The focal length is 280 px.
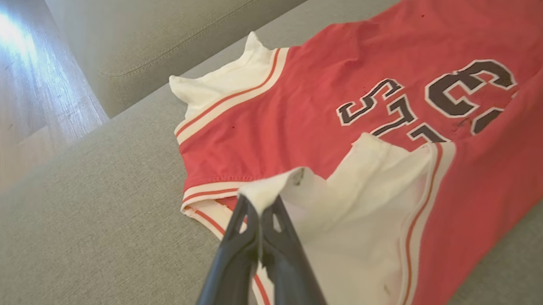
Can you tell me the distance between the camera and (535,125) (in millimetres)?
200

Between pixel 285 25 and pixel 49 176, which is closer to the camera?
pixel 49 176

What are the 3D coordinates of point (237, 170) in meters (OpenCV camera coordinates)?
(-0.029, 0.016, 0.235)

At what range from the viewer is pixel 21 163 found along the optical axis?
88.7 centimetres

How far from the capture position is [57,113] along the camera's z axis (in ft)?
3.343

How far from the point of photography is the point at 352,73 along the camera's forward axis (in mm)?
276

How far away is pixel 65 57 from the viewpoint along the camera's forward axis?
1281mm

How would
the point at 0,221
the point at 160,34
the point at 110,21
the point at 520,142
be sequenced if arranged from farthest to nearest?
1. the point at 110,21
2. the point at 160,34
3. the point at 0,221
4. the point at 520,142

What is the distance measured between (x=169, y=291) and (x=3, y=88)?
1.632 meters

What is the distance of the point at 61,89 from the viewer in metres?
1.114

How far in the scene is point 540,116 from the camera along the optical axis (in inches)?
8.01

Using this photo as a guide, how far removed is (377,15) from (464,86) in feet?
0.424

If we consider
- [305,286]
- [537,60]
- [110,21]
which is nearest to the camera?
[305,286]

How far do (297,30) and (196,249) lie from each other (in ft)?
0.953

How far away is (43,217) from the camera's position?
263 mm

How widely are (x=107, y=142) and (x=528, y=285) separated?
393mm

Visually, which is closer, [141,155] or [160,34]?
[141,155]

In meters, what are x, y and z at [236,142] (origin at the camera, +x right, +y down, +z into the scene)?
(-0.032, -0.009, 0.248)

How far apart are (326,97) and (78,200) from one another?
0.267 metres

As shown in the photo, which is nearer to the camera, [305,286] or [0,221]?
[305,286]

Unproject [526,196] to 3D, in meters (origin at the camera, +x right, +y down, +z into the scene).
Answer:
(0.173, 0.029, 0.186)

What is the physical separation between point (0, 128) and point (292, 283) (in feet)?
4.837

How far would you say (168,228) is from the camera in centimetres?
22.1
